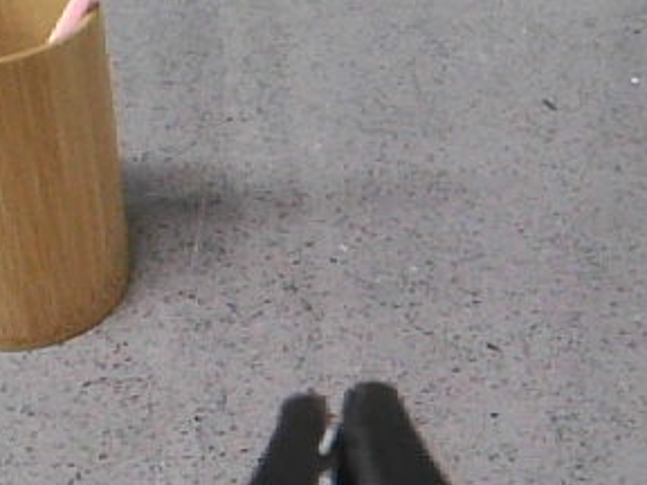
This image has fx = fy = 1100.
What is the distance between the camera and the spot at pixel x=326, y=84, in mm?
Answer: Approximately 570 millimeters.
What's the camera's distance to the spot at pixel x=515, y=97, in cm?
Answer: I'd estimate 56.3 centimeters.
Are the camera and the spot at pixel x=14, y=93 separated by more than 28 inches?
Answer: No.
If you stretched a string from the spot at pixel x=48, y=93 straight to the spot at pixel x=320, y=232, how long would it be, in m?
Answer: Around 0.159 meters.
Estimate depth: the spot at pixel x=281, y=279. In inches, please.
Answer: The camera is 18.0 inches from the spot at pixel x=281, y=279.
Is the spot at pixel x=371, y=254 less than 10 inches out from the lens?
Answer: No.
